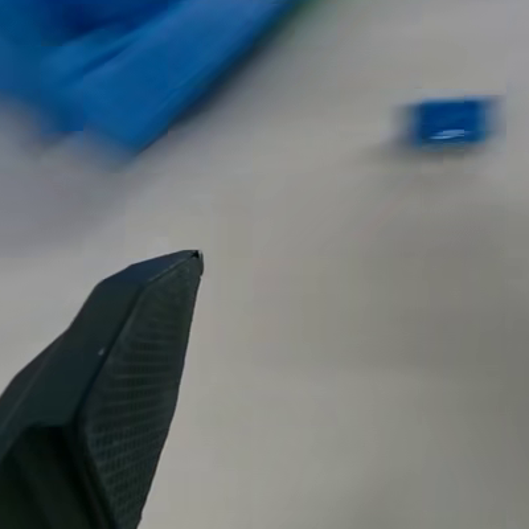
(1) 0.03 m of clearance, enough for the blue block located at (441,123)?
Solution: yep
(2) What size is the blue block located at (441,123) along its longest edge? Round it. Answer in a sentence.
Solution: The physical length of the blue block located at (441,123) comes to roughly 0.03 m.
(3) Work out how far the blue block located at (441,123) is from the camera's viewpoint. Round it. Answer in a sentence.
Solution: From the viewpoint of this photo, the blue block located at (441,123) is 0.19 m away.
